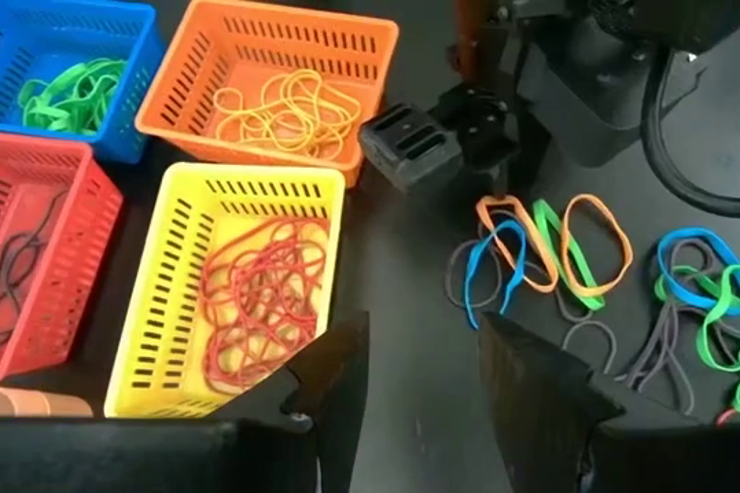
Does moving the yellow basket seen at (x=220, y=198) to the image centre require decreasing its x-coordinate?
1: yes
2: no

2

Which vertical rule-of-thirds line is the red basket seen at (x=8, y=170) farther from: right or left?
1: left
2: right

2

